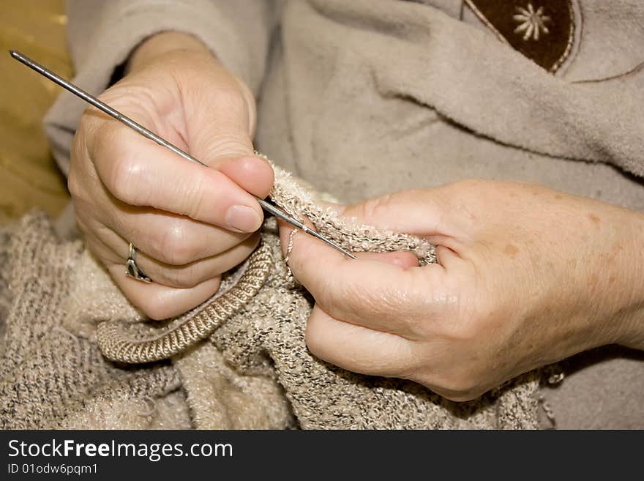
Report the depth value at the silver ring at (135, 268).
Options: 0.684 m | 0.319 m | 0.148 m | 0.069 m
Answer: 0.319 m
